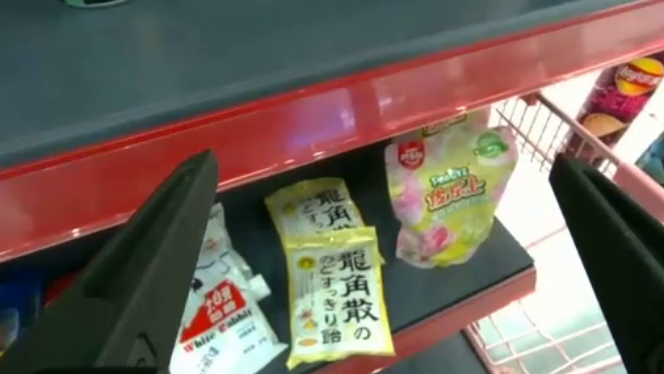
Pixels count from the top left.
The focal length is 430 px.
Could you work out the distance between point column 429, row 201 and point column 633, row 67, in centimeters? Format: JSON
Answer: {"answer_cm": 29.3}
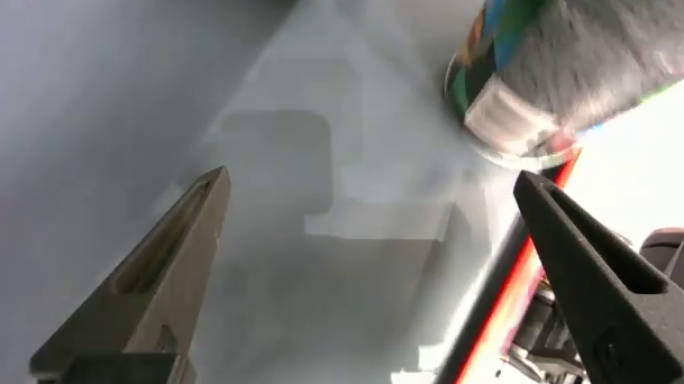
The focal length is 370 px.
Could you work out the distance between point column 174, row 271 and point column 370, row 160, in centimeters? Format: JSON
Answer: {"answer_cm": 9.7}
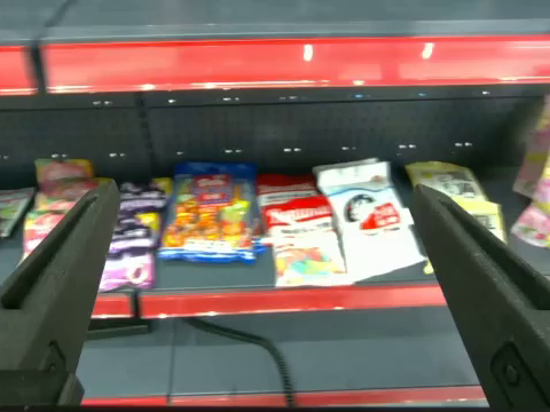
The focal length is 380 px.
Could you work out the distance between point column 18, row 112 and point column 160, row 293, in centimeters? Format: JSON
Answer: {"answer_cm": 44.0}
